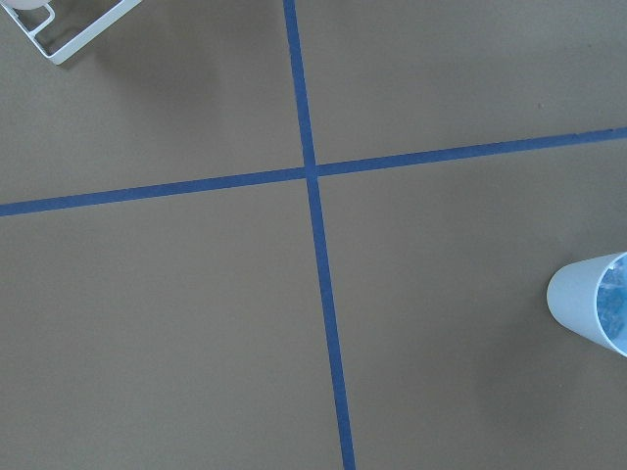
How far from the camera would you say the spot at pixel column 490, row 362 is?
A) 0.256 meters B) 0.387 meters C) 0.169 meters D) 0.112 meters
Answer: B)
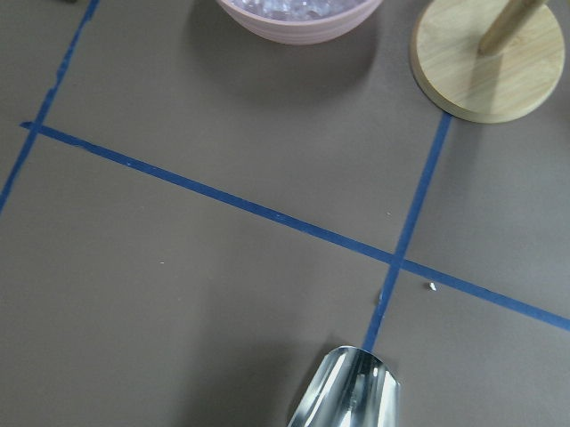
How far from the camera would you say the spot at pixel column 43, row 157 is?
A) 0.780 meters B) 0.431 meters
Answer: B)
